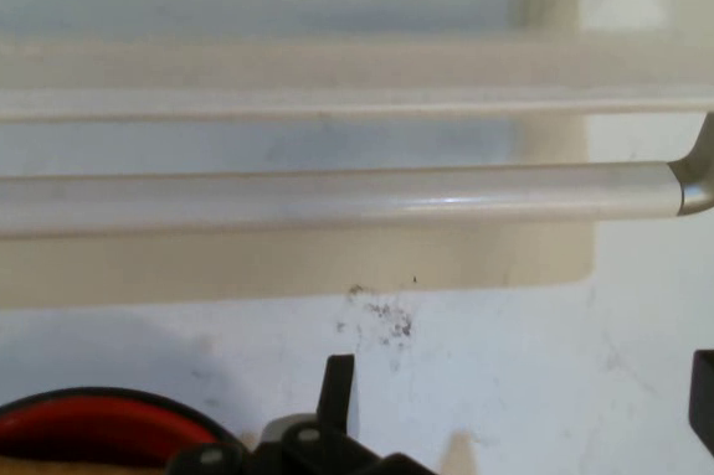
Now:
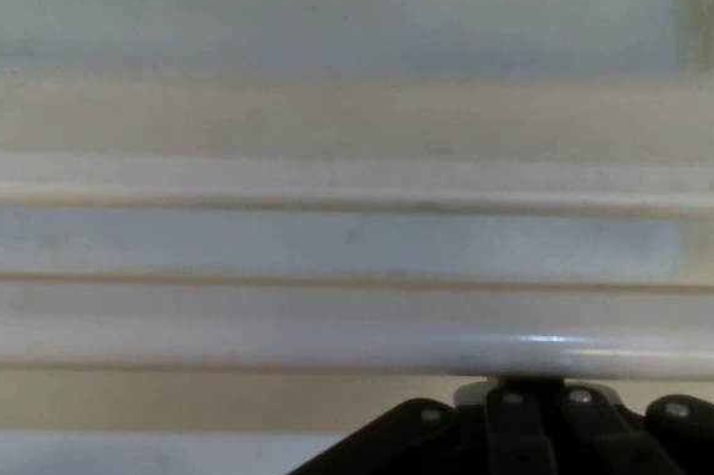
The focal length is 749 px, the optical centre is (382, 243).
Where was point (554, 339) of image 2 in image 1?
[406, 197]
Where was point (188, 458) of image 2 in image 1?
[155, 321]
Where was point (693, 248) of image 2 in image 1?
[519, 148]
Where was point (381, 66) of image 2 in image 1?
[281, 17]
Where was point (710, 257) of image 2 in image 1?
[531, 154]
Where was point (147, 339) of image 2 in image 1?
[139, 212]
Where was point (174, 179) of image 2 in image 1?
[161, 99]
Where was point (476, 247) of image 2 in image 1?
[363, 155]
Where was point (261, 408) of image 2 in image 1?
[208, 282]
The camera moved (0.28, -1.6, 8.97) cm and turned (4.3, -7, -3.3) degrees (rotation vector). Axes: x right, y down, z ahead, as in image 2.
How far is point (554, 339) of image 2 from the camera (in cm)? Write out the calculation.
Match in image 1: (406, 197)
Lens distortion: small
Without the rotation = (406, 197) rotated by (-4.3, 7, 3.3) degrees = (499, 257)
Disparity in y = 257 − 339 = -82 px
Pixels from centre = 257 − 243 = 14 px
Depth = (focal length × move down − pixels from centre × move ahead) / disparity = (749 × (-1.6) − 14 × 8.97) / (-82) = (-1198.4 − 125.58) / (-82) = -1323.98 / (-82) = 16.1 cm
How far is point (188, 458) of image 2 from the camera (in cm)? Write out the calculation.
Match in image 1: (155, 321)
Lens distortion: small
Without the rotation = (155, 321) rotated by (-4.3, 7, 3.3) degrees = (244, 365)
Disparity in y = 365 − 458 = -93 px
Pixels from centre = 365 − 243 = 122 px
Depth = (focal length × move down − pixels from centre × move ahead) / disparity = (749 × (-1.6) − 122 × 8.97) / (-93) = (-1198.4 − 1094.34) / (-93) = -2292.74 / (-93) = 24.7 cm
